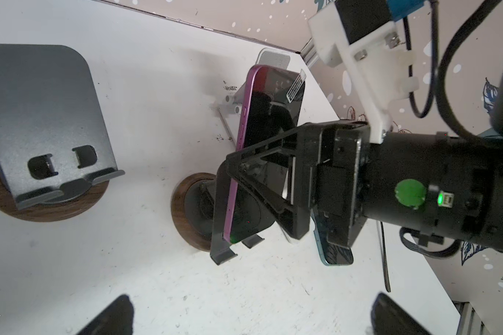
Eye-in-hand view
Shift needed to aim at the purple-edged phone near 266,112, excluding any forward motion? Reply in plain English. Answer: Correction is 1.5 centimeters right and 3.2 centimeters up.
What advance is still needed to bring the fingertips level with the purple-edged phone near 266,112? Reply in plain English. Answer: 13.4 centimeters ahead.
